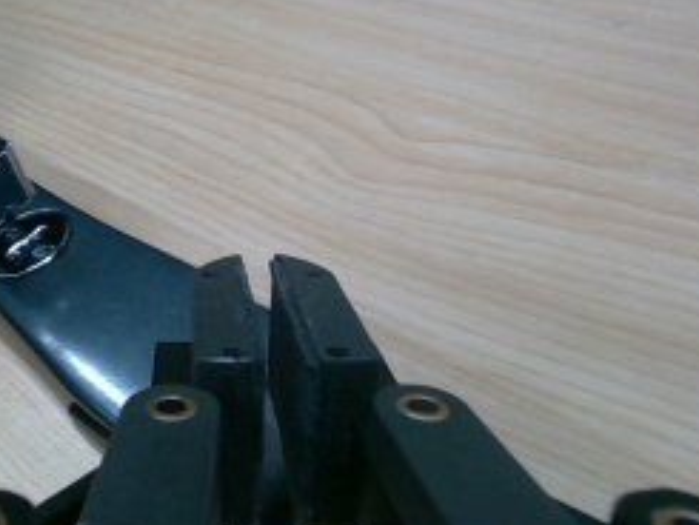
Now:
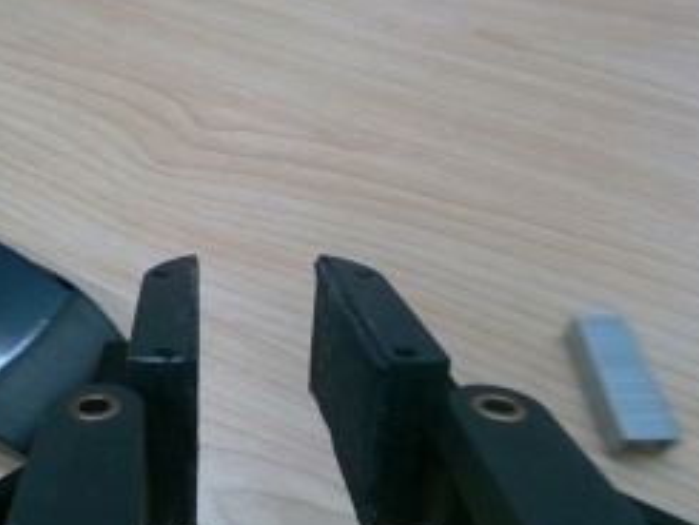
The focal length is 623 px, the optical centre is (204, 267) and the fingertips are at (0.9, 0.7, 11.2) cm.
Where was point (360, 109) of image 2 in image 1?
[600, 119]
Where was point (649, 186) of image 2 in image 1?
out of view
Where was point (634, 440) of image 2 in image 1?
out of view
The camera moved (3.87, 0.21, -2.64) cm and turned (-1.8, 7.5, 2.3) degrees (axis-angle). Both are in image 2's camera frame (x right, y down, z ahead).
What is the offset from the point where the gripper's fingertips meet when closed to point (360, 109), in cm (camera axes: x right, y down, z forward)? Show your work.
In image 1: (600, 119)
Lens distortion: small
Corrected for the turn = (600, 119) rotated by (1.8, -7.5, -2.3) degrees = (490, 96)
Disparity in x = 490 - 360 = 130 px
Pixels from centre = 490 - 204 = 286 px
Depth = (focal length × move right - pixels from centre × move ahead) / disparity = (623 × 3.87 - 286 × (-2.64)) / 130 = (2411.01 - (-755.04)) / 130 = 3166.05 / 130 = 24.4 cm
Right of the camera = (x - centre x) × depth / focal length = (360 - 204) × 24.4 / 623 = 6.1 cm
Down from the camera = (y - centre y) × depth / focal length = (109 - 267) × 24.4 / 623 = -6.2 cm
From the fingertips = (right, down, depth) - fingertips = (6.1, -6.2, 24.4) - (0.9, 0.7, 11.2) = (5.2, -6.9, 13.2) cm
If I closed now, would that point be between the fingertips? no
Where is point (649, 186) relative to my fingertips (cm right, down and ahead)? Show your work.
In image 1: out of view, so can't triangulate
Depth by eye ≈ 20.0 cm
Right of the camera = (x - centre x) × depth / focal length = (649 - 204) × 20.0 / 623 = 14.3 cm
Down from the camera = (y - centre y) × depth / focal length = (186 - 267) × 20.0 / 623 = -2.6 cm
From the fingertips = (right, down, depth) - fingertips = (14.3, -2.6, 20.0) - (0.9, 0.7, 11.2) = (13.4, -3.3, 8.8) cm
If I closed now, would that point be between the fingertips? no
